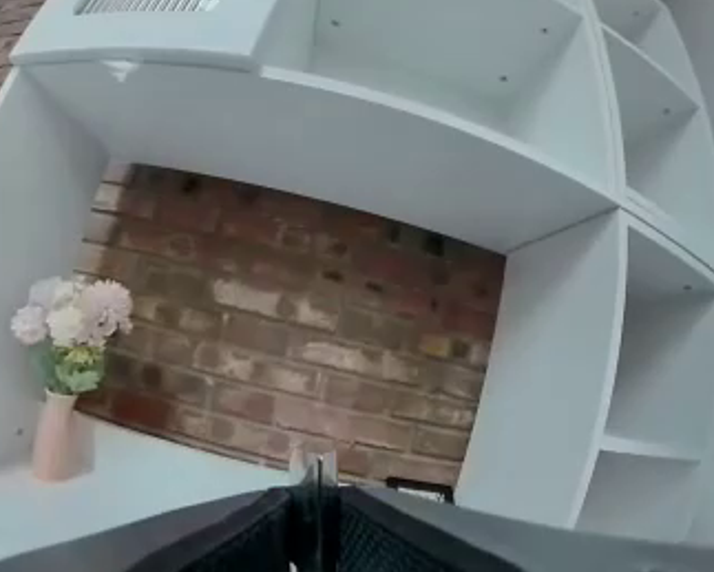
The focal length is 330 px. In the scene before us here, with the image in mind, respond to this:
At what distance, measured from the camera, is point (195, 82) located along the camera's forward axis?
0.950 ft

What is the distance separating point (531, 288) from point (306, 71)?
0.512 m

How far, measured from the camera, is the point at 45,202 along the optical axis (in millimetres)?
331

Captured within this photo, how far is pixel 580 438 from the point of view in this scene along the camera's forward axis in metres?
0.302

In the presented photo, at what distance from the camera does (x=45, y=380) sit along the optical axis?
31.1 cm

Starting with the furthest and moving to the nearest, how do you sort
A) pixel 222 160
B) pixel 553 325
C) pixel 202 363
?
pixel 202 363 → pixel 222 160 → pixel 553 325

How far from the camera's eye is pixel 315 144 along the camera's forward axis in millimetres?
378

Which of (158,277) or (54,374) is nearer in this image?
(54,374)

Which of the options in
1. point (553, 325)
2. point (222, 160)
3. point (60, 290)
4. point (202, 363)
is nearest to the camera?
point (60, 290)

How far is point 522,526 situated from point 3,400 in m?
0.562

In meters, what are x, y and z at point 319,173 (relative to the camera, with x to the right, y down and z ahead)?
(-0.048, -0.154, 0.446)

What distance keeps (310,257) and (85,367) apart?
387 mm

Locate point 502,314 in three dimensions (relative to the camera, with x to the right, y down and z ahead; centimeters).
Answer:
(23.4, 4.2, 52.2)

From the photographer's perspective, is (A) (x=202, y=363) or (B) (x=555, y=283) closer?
(B) (x=555, y=283)

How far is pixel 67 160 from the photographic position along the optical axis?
35.7 centimetres

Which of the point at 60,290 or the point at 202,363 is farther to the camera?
the point at 202,363

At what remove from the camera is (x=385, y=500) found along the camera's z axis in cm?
9.2

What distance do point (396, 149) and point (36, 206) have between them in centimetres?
45.7

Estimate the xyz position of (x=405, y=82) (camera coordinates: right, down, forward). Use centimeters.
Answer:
(9.8, -38.0, 59.1)

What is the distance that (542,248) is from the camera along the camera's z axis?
1.531ft

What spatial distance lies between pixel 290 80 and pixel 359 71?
0.366 meters

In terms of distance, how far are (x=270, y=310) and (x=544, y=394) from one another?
1.387 feet

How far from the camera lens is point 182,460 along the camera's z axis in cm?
40.6
